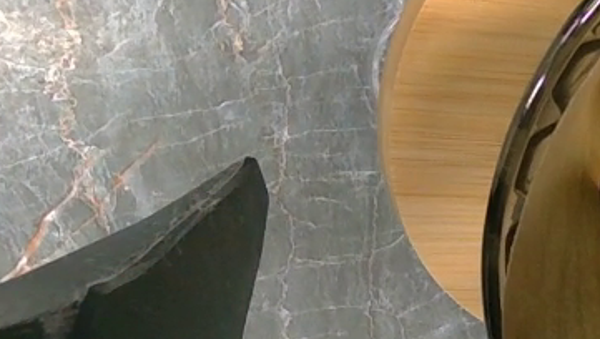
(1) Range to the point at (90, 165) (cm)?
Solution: The point at (90, 165) has a depth from the camera of 24.3 centimetres.
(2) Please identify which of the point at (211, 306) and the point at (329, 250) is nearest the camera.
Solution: Comparing how far the point at (211, 306) and the point at (329, 250) are from the camera, the nearer is the point at (211, 306).
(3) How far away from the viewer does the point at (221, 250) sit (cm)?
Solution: From the viewpoint of this photo, the point at (221, 250) is 12.5 centimetres away.
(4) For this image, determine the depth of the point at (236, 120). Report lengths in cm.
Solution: The camera's distance to the point at (236, 120) comes out to 24.3 centimetres.
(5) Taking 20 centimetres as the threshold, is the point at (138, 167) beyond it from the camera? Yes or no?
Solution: Yes
